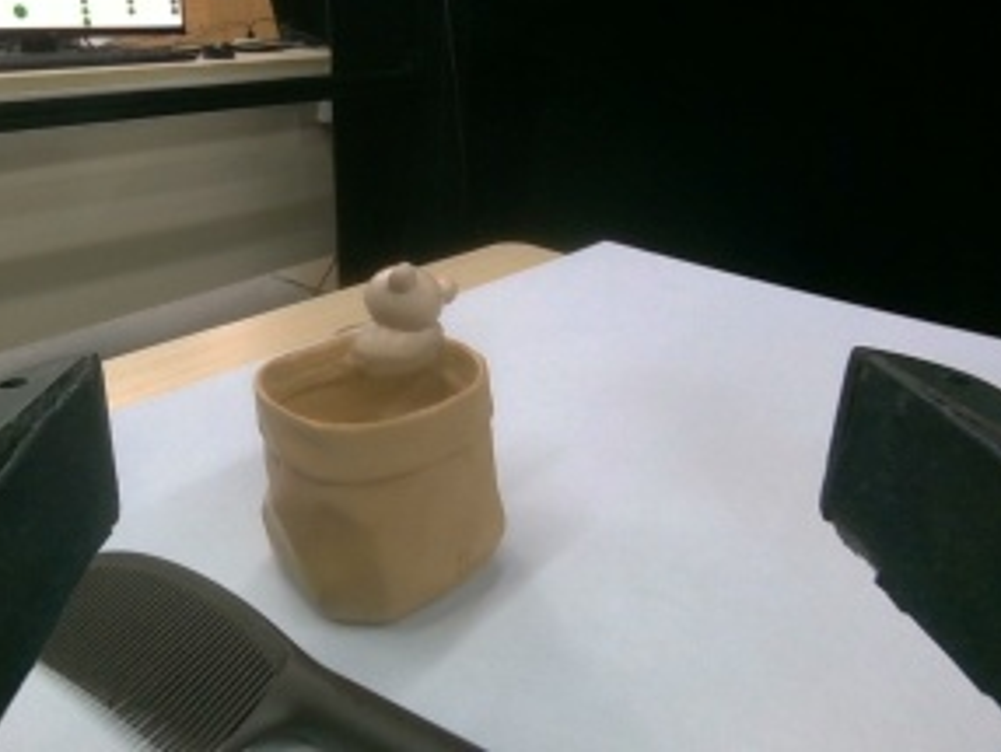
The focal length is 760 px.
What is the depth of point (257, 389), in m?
0.235
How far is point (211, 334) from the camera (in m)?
0.516
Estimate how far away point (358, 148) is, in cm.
146.4
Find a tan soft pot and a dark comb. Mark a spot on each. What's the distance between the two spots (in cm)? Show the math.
Tan soft pot: at (383, 515), depth ≈ 22.9 cm
Dark comb: at (162, 645), depth ≈ 23.3 cm
Gap in the image plane ≈ 7.9 cm
Depth gap = 23.3 − 22.9 = 0.4 cm
Distance = √(gap in the image plane² + depth gap²) = √(7.9² + 0.4²) = 7.9 cm
